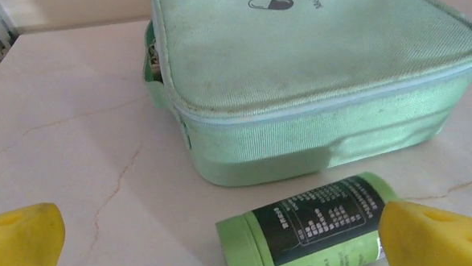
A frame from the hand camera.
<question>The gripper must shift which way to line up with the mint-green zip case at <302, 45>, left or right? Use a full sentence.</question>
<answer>In the photo, the mint-green zip case at <302, 45> is found to the right of the gripper.</answer>
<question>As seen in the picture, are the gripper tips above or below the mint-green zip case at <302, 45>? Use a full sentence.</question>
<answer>The gripper tips appear below the mint-green zip case at <302, 45> in the picture.</answer>
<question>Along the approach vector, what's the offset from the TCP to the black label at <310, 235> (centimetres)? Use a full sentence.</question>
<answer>Along where the gripper points, the separation between its tips and the black label at <310, 235> is 5 centimetres.</answer>
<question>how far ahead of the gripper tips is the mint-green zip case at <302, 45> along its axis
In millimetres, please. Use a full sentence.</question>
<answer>Depth-wise, along the approach, the mint-green zip case at <302, 45> lies in front of the fingers by 148 millimetres.</answer>
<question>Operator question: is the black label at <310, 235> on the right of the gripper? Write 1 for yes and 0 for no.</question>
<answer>1</answer>
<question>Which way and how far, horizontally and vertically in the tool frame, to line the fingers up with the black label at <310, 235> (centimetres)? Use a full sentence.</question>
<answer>To center the black label at <310, 235> on the tool axis, the gripper moves 5 centimetres right and 7 centimetres down.</answer>
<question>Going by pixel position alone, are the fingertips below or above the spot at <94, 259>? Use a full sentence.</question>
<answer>In the image, the fingertips are above the spot at <94, 259>.</answer>
